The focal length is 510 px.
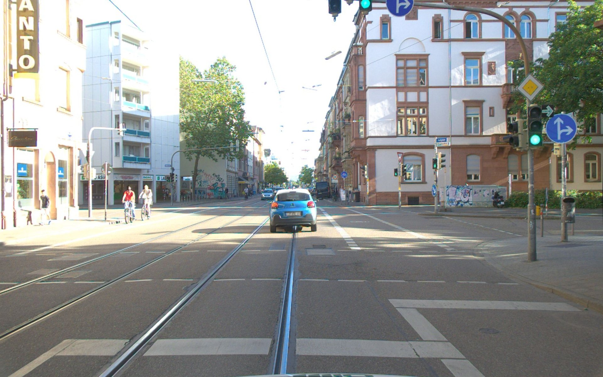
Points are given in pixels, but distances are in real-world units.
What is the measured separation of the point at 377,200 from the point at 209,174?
4158 centimetres

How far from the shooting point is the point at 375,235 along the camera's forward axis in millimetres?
16280

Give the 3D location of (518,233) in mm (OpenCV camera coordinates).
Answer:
(7406, 1613, 17698)

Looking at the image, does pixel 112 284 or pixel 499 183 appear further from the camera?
pixel 499 183

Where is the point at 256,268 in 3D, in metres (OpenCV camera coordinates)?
(-0.98, 1.54, 9.90)

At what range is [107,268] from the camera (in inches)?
399

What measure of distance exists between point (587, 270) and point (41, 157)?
71.1 ft

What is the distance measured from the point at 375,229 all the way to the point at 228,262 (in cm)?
905

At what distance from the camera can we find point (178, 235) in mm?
17187

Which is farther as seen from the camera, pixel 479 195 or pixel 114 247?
pixel 479 195

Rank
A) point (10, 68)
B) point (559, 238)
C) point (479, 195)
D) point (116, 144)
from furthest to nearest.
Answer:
point (116, 144) → point (479, 195) → point (10, 68) → point (559, 238)

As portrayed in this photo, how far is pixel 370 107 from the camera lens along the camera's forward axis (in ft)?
143

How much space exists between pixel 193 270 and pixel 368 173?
1361 inches

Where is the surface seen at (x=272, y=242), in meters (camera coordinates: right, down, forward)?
(-0.98, 1.56, 14.50)

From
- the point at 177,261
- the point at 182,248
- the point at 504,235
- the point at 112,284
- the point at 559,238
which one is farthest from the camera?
the point at 504,235

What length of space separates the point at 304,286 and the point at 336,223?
13.3 m

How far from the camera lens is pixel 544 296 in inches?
303

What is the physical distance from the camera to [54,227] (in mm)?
20682

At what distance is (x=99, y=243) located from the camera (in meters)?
15.4

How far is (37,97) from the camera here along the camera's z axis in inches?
883

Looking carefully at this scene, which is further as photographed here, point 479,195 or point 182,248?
point 479,195

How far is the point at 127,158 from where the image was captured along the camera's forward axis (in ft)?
176

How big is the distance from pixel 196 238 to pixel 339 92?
62.7 meters
